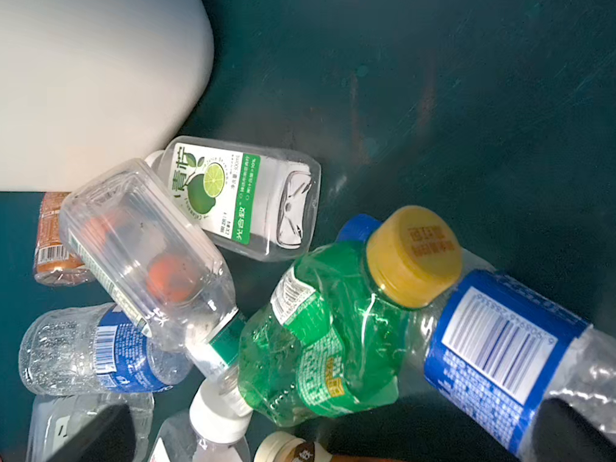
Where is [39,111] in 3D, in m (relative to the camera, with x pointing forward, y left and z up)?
(0.270, 0.175, 0.075)

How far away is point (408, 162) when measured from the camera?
0.23 m

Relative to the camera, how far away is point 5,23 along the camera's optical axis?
0.22 m

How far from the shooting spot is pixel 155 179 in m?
0.27

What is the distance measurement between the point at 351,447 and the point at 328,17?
0.833ft

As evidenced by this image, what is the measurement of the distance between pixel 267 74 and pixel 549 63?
7.50 inches

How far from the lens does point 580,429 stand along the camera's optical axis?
0.08m

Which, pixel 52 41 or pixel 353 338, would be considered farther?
pixel 52 41

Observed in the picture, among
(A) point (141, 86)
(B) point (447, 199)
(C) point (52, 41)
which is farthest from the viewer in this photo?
(A) point (141, 86)

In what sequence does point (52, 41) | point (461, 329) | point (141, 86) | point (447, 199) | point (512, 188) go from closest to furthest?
point (461, 329) < point (512, 188) < point (447, 199) < point (52, 41) < point (141, 86)

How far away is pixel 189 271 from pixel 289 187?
7.7cm

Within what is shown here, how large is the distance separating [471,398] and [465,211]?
0.09 meters

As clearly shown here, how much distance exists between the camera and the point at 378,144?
0.24m

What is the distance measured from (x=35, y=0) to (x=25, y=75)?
4.3cm

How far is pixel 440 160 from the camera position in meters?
0.22

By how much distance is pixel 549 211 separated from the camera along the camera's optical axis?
184 millimetres

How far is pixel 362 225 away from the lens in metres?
0.21

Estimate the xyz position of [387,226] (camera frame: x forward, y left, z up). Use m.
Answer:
(0.140, -0.028, 0.002)

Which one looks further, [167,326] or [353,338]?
[167,326]

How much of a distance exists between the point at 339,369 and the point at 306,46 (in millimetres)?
203

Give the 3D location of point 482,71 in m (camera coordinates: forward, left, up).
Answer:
(0.202, -0.090, 0.077)

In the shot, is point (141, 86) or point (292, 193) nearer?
point (292, 193)

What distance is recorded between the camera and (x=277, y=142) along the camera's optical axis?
29.5 centimetres
